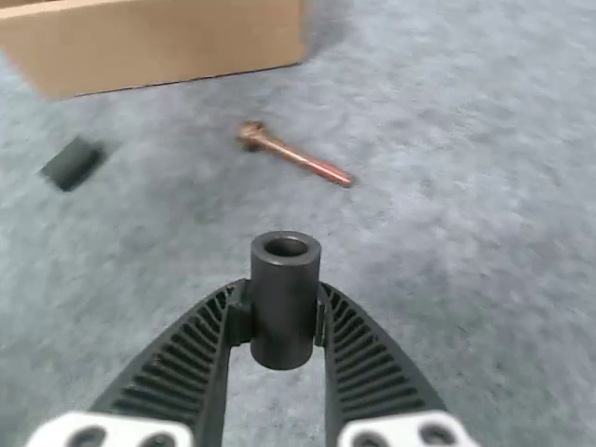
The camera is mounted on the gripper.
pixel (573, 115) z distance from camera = 10.8 inches.
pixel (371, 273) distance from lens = 9.3 inches.
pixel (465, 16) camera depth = 12.3 inches.
